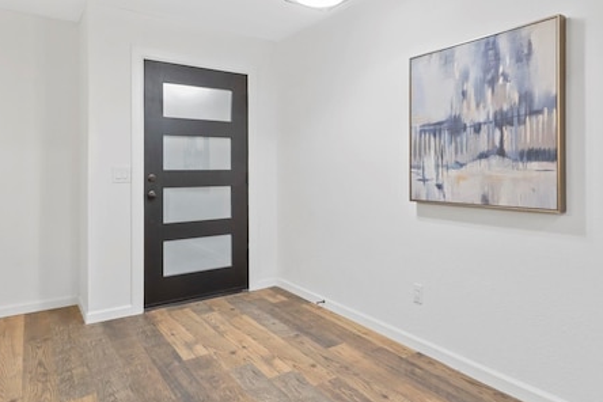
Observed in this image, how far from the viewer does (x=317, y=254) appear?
3631 mm

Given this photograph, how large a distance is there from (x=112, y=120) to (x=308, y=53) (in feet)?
5.54

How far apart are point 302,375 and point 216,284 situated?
1.72m

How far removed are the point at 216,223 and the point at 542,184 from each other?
281 centimetres

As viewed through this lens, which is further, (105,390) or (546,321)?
(105,390)

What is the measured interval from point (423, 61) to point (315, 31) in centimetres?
140

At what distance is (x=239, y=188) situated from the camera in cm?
401

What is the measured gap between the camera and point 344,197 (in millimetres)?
3265

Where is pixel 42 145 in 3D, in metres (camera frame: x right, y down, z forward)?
(-2.13, -0.47, 3.69)

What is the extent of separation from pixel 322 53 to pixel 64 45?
221cm

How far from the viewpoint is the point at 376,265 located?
2.96m

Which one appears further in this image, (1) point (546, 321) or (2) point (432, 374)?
(2) point (432, 374)

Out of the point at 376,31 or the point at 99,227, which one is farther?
the point at 99,227

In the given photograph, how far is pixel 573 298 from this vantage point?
1.81 metres

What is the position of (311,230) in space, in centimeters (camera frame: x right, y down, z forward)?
(11, 25, 369)

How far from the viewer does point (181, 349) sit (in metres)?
2.82

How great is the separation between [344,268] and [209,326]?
42.7 inches

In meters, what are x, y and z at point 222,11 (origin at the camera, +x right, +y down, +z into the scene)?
(-0.62, -1.52, 3.34)

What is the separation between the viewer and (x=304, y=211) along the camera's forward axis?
3.78 meters

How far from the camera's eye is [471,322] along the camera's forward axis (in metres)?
2.29

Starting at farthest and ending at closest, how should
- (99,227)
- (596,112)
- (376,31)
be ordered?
(99,227)
(376,31)
(596,112)

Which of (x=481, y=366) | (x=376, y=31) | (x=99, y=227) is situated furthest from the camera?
(x=99, y=227)

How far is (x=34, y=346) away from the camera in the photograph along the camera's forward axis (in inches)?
117
